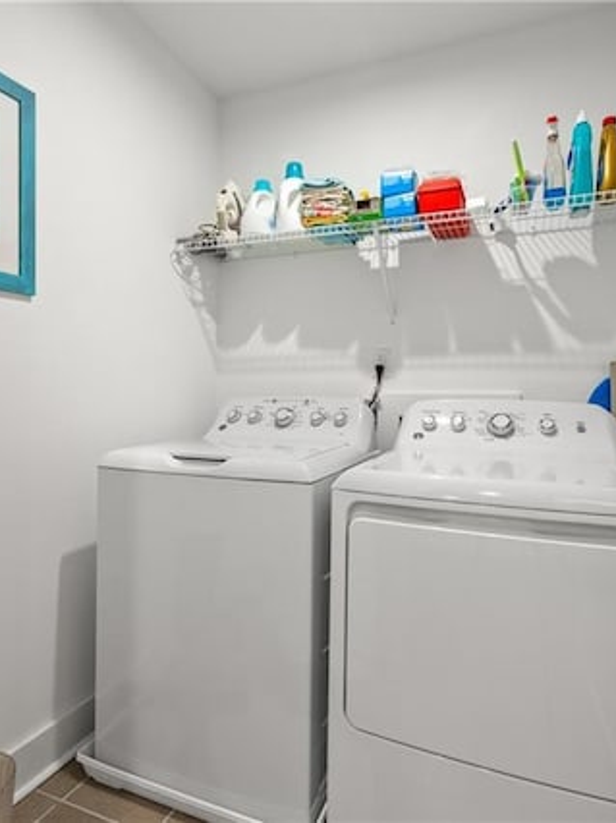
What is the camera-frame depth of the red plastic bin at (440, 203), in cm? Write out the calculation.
Edge pixels: (445, 174), (445, 239)
Physical span across the view ≈ 22.6 cm
Span in pixels = 239 - 174 = 65 px
Focal length ≈ 500 px
Distance = focal length × physical span / span in pixels = 500 × 22.6 / 65 = 173.8 cm
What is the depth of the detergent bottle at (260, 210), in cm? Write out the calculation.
Edge pixels: (261, 178), (256, 235)
Physical span across the view ≈ 23.4 cm
Span in pixels = √((261 - 256)² + (235 - 178)²) = 57 px
Distance = focal length × physical span / span in pixels = 500 × 23.4 / 57 = 205.3 cm
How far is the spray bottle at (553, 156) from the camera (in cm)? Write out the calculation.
Edge pixels: (554, 115), (554, 209)
Physical span across the view ≈ 30.4 cm
Span in pixels = 209 - 115 = 94 px
Distance = focal length × physical span / span in pixels = 500 × 30.4 / 94 = 161.7 cm
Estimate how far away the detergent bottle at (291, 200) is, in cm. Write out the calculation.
Edge pixels: (291, 160), (288, 232)
Physical span across the view ≈ 29.0 cm
Span in pixels = √((291 - 288)² + (232 - 160)²) = 72 px
Distance = focal length × physical span / span in pixels = 500 × 29.0 / 72 = 201.4 cm
